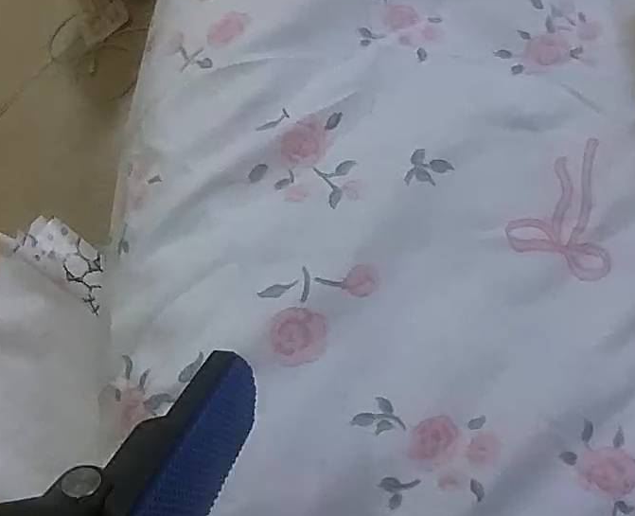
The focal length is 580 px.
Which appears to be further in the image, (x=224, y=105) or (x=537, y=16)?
(x=537, y=16)

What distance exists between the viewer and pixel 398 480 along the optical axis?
0.194m

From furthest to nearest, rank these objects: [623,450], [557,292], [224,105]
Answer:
[224,105] → [557,292] → [623,450]

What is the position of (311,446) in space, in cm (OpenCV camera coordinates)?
(-0.4, 6.5, 19.6)

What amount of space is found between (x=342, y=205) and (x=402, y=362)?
6.5 centimetres

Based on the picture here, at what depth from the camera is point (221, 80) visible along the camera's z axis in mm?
245

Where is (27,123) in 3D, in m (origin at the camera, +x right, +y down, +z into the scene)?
(-0.497, -0.204, 0.875)

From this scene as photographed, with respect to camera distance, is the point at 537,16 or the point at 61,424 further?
the point at 61,424

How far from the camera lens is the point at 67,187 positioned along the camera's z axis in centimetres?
83.1

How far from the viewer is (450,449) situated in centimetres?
19.8

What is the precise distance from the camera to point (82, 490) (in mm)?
81

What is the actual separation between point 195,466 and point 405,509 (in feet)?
0.384

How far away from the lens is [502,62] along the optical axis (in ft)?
0.840

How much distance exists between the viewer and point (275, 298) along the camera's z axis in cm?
21.2

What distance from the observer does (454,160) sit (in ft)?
0.782

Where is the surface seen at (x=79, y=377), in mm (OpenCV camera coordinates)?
(-255, 126, 571)

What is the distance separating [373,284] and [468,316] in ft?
0.126

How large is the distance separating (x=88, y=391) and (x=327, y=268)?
448 millimetres

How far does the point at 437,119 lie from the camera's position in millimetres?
246

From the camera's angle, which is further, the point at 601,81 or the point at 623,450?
the point at 601,81

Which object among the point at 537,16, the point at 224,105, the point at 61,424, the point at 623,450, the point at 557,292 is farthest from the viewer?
the point at 61,424

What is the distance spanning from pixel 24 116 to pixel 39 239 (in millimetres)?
387

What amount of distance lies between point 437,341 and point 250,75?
5.38 inches
